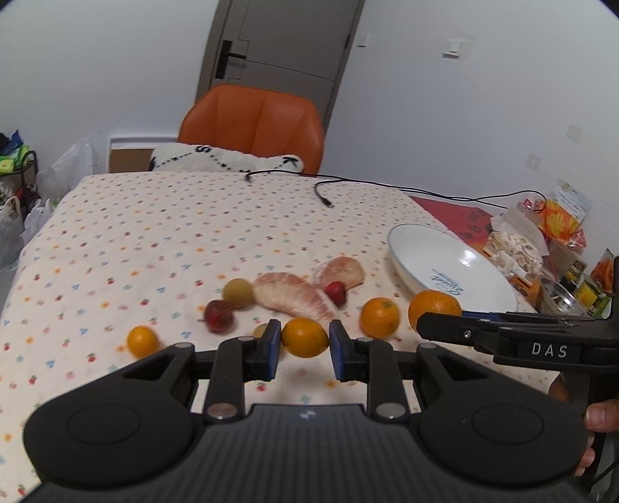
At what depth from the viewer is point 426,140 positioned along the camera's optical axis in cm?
115.1

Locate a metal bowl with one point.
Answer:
[561,301]

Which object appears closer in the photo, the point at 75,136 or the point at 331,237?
the point at 331,237

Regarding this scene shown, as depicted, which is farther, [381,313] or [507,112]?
[507,112]

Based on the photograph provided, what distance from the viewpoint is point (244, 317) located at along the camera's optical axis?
9.58 inches

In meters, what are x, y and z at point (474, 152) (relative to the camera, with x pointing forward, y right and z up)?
(0.943, 0.658, 0.417)

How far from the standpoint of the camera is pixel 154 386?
6.3cm

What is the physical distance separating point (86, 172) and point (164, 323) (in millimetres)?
1415

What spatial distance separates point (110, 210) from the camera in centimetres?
32.1

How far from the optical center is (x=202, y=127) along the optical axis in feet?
2.691

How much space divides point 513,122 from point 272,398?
3.741 ft

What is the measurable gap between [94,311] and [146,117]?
157.5cm

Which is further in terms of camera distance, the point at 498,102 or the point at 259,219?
the point at 498,102

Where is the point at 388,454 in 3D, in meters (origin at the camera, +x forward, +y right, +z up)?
(0.045, 0.016, -0.038)

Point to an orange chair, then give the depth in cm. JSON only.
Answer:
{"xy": [255, 124], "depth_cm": 89.9}

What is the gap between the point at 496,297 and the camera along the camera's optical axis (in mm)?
346

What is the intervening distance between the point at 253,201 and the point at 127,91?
1.421 meters

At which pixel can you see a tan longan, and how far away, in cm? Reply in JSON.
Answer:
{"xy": [238, 293], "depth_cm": 24.2}

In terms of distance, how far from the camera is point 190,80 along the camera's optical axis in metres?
1.296

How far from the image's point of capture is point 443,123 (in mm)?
1052
